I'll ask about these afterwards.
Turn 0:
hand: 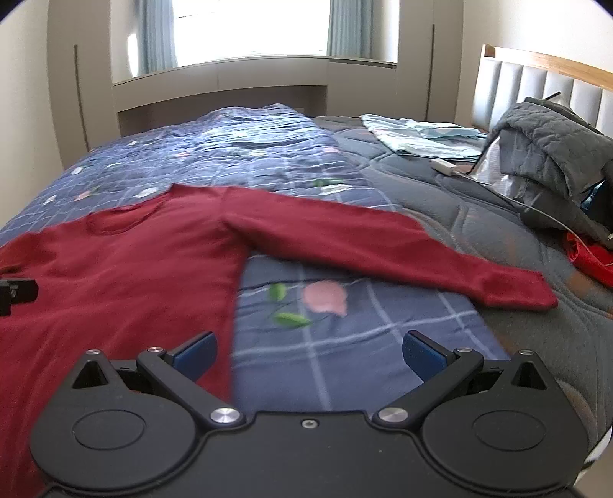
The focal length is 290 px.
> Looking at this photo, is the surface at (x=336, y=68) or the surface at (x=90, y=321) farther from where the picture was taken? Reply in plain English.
I'd go with the surface at (x=336, y=68).
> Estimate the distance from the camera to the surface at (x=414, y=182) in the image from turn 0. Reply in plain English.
About 57.4 centimeters from the camera.
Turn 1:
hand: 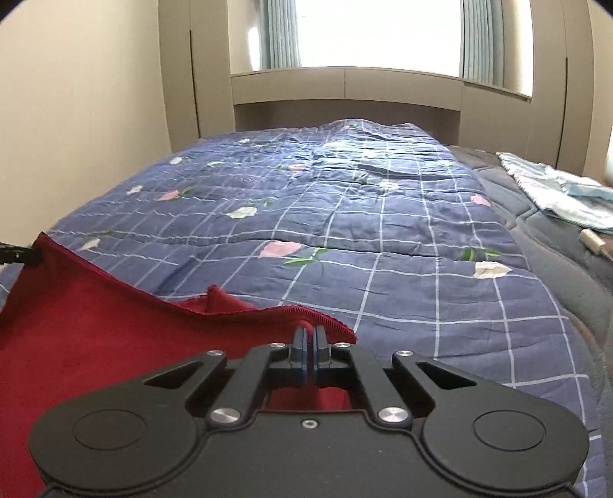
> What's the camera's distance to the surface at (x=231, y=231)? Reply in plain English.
The camera is 39.2 centimeters from the surface at (x=231, y=231).
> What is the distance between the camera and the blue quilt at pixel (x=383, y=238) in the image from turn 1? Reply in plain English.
Roughly 34.5 centimeters.
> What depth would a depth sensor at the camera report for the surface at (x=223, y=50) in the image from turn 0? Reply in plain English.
Maybe 162.3 centimeters.
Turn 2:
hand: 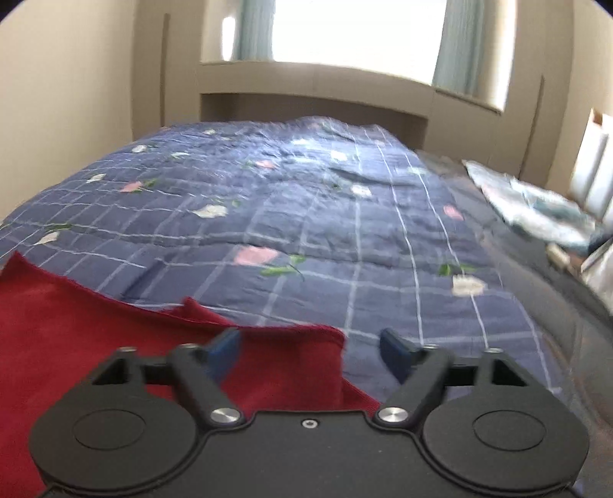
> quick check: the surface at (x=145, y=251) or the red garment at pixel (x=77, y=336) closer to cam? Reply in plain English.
The red garment at pixel (x=77, y=336) is the nearer one.
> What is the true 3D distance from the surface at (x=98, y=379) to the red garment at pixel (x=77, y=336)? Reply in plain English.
I get 17.1 centimeters.
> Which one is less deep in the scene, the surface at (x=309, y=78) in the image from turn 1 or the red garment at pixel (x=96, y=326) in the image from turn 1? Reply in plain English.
The red garment at pixel (x=96, y=326) in the image from turn 1 is in front.
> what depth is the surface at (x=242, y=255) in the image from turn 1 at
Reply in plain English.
Looks like 32.8 centimeters.
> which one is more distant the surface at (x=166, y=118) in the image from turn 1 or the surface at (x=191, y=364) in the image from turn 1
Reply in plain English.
The surface at (x=166, y=118) in the image from turn 1, by depth.
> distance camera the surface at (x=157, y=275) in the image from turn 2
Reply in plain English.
28.2 centimeters or so.
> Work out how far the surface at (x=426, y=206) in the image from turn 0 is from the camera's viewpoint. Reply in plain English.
That's 48.3 centimeters.
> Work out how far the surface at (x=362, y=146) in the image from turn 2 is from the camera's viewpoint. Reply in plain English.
79.2 centimeters from the camera.
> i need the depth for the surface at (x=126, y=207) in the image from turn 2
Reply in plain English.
40.3 centimeters from the camera.
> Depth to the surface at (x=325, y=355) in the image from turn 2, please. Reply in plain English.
Approximately 17.7 centimeters.
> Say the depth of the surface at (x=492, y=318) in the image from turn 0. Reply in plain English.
That's 26.2 centimeters.
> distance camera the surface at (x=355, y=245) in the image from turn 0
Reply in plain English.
About 30.9 centimeters.
